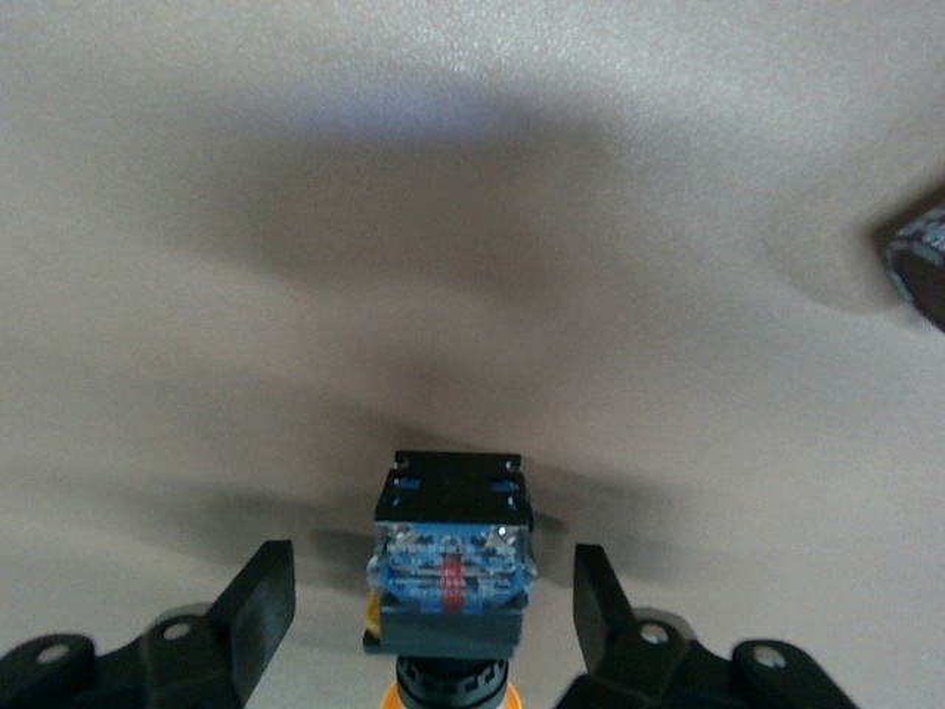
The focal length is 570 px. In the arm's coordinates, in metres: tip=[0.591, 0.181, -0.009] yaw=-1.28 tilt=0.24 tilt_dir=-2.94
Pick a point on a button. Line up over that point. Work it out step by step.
Button: pixel (443, 569)
Spot straight below the gripper: (438, 564)
Gap right in the picture ≈ 0.005 m
Gap up in the picture ≈ 0.026 m
Picture right, in the arm's axes = (cos(yaw), sin(yaw)) = (cos(-1.28), sin(-1.28)) = (0.287, -0.958)
Picture up, in the arm's axes = (-sin(yaw), cos(yaw)) = (0.958, 0.287)
Move = gap right * picture right + gap up * picture up = 0.005 * (0.287, -0.958) + 0.026 * (0.958, 0.287) = (0.026, 0.003) m
Target = tip + move = (0.591, 0.181) + (0.026, 0.003) = (0.617, 0.184) m
Length of the move = sqrt(0.026^2 + 0.003^2) = 0.026 m
Lined up before moving (within 0.02 m)? 0.026 >= 0.02, so no
